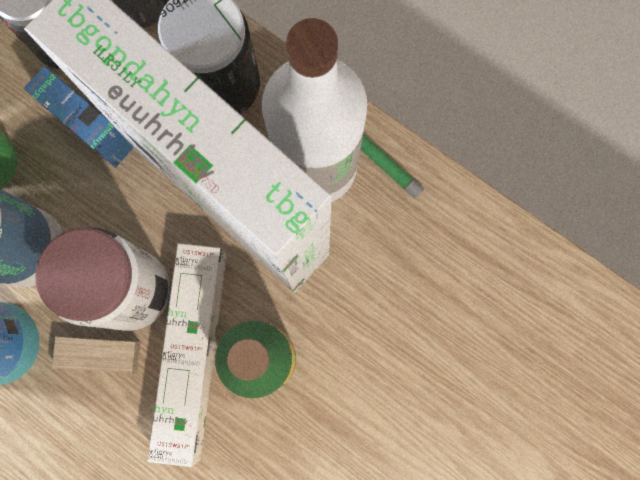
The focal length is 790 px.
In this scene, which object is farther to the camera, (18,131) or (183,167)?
(18,131)

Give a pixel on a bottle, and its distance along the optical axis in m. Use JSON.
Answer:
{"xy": [317, 107], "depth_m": 0.521}

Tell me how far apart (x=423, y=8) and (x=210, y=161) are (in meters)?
1.14

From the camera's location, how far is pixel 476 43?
58.64 inches

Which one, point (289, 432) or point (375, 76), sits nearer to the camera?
point (289, 432)

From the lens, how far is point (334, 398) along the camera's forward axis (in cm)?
72.3

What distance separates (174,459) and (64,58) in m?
0.36

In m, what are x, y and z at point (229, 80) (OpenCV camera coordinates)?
(-0.076, -0.134, 0.664)

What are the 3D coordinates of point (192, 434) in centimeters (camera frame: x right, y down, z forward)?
(-10.8, 16.5, 67.3)

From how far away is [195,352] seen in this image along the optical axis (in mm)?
683

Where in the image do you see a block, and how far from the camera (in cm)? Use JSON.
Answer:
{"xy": [96, 355], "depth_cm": 70.8}

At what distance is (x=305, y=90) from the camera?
0.50m

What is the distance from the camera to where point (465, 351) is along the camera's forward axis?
0.73 metres

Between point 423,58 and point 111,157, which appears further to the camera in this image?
point 423,58

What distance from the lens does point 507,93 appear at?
1.48m

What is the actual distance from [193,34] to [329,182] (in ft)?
0.53

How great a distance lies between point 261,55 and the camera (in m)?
0.77

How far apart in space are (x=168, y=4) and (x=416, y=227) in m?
0.30

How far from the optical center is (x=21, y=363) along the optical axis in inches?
27.56
